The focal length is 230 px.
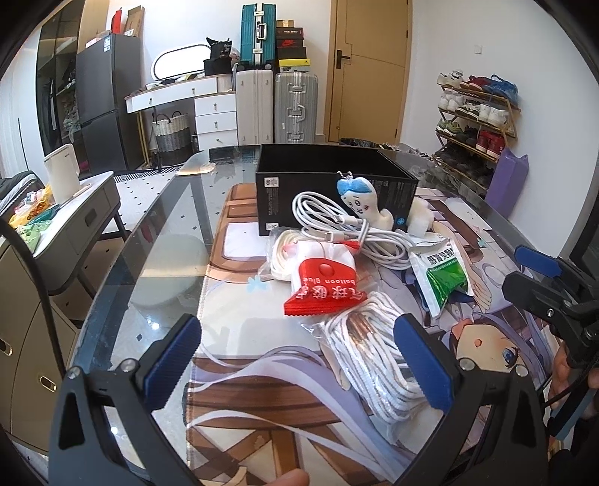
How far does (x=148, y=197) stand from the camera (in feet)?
4.154

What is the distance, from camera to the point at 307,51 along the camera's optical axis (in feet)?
5.290

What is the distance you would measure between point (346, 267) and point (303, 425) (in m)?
0.115

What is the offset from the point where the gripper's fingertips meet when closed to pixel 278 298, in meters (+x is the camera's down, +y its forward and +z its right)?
(0.007, 0.056, -0.016)

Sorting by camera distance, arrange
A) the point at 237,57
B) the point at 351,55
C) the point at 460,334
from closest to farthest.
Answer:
the point at 460,334
the point at 237,57
the point at 351,55

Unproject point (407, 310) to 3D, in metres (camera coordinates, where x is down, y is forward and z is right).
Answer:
(0.054, 0.180, 0.095)

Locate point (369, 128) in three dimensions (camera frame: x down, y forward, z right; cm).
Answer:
(-136.0, 225.0, 80.6)

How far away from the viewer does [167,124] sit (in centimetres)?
148.0

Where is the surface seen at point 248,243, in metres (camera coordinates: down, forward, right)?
(-0.006, 0.241, -0.052)

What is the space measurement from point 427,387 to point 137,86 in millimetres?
2615

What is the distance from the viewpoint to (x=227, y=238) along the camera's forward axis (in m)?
0.246

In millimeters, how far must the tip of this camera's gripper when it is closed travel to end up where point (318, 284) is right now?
28

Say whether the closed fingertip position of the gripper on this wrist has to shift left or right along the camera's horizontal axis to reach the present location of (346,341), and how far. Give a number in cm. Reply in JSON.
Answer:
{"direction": "right", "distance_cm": 3.1}

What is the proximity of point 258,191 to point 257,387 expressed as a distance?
171 mm

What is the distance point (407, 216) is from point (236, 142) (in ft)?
6.042

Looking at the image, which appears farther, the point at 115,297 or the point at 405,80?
the point at 405,80

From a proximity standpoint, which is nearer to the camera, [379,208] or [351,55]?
[379,208]

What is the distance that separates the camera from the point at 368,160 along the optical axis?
1.043 feet

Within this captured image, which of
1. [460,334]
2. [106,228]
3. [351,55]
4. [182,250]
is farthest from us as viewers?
[351,55]

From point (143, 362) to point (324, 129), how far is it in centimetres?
254.4

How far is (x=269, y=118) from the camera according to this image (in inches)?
64.63

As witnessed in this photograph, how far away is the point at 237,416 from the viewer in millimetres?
110

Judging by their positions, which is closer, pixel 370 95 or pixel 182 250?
pixel 182 250

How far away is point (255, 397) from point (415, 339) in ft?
0.335

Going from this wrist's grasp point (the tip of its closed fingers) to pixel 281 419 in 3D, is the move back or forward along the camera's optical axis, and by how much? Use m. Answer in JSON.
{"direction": "back", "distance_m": 0.019}

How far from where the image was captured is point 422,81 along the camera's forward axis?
65.54 inches

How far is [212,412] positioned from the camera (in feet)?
0.361
